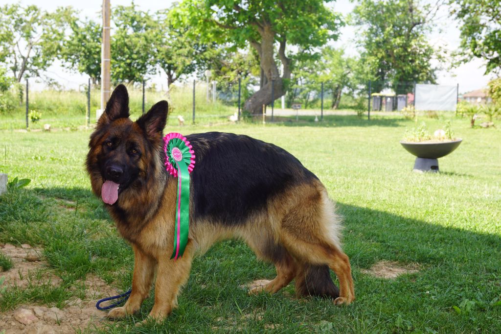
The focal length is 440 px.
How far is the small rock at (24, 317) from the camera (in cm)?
318.8
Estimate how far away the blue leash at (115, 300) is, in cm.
354.9
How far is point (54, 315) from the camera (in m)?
3.268
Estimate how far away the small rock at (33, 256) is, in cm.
416.8
